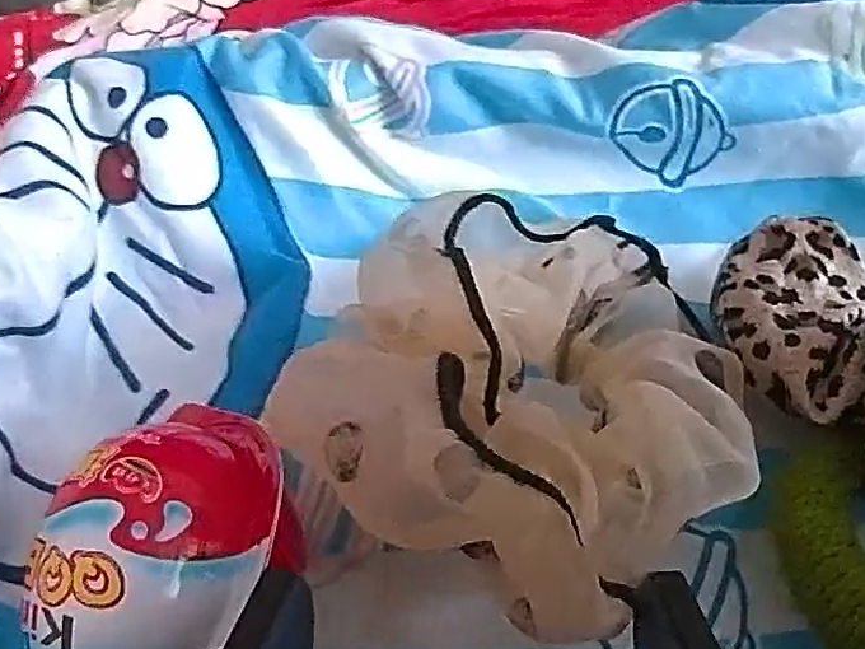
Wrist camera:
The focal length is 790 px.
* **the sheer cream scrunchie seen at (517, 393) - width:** 8 cm
